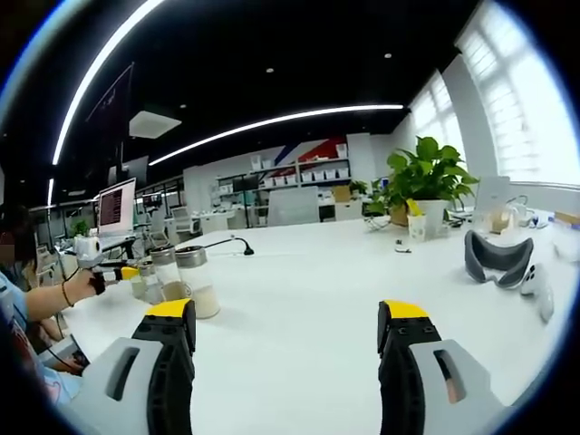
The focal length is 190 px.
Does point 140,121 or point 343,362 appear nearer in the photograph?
point 343,362

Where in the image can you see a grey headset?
[498, 258]

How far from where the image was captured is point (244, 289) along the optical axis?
392 millimetres

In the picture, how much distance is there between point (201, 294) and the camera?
0.28 m

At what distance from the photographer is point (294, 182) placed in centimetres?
533.2

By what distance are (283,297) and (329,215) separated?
351.3 centimetres

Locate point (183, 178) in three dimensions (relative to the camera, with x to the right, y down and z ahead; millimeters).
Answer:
(-3229, -1169, 5212)

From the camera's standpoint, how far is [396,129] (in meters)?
4.15

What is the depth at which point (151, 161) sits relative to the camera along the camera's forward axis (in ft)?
13.58

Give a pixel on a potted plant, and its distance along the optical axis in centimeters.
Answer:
(426, 186), 52.5 centimeters

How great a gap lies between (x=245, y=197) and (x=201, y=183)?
7.145ft

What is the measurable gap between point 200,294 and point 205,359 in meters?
0.12

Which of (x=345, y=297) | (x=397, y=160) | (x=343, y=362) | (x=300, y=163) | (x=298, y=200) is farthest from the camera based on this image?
(x=300, y=163)

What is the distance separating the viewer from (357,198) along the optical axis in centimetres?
300.8

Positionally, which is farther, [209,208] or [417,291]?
[209,208]

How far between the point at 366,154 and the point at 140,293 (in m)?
5.50

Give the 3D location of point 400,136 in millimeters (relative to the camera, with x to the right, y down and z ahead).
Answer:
(2903, -2084, 4027)

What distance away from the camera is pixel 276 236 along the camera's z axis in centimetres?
94.6

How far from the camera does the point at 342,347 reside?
190 mm
